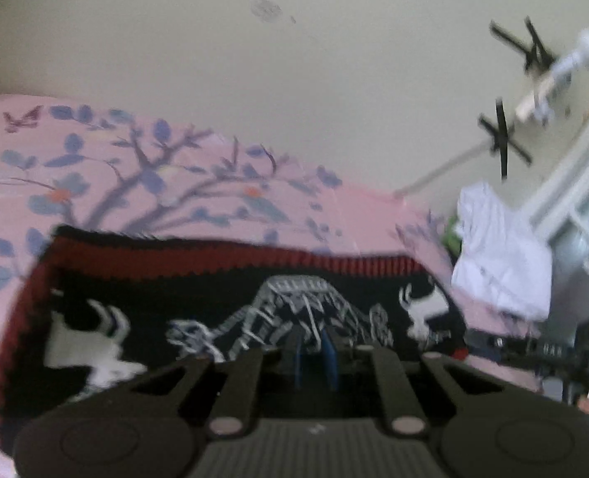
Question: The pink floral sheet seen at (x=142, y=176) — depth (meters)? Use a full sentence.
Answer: From the lens, the pink floral sheet seen at (x=142, y=176) is about 0.297 meters away.

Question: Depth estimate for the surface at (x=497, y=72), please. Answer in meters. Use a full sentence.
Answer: Seen from the camera, the surface at (x=497, y=72) lies at a depth of 0.399 meters.

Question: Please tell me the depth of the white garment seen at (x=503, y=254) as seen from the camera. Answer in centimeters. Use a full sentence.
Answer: The camera is separated from the white garment seen at (x=503, y=254) by 44.3 centimeters.

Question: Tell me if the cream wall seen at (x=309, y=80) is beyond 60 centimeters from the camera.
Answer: no

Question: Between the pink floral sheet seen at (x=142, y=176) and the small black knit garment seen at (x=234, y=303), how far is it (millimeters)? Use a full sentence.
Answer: The small black knit garment seen at (x=234, y=303) and the pink floral sheet seen at (x=142, y=176) are 199 millimeters apart.

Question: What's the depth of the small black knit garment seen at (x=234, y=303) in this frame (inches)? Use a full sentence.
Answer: The range from the camera to the small black knit garment seen at (x=234, y=303) is 7.3 inches.

